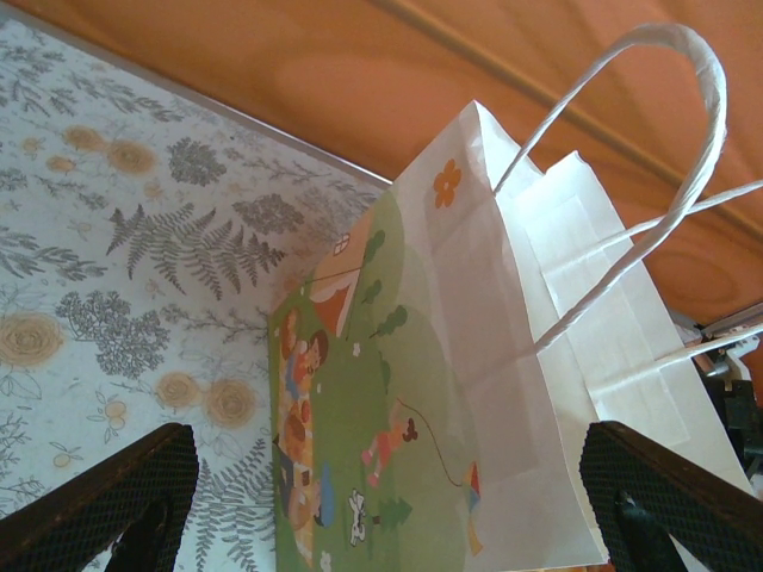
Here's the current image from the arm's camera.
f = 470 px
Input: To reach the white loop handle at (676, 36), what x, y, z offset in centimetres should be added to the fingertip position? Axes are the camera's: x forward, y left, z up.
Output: (1.0, -6.6, 9.0)
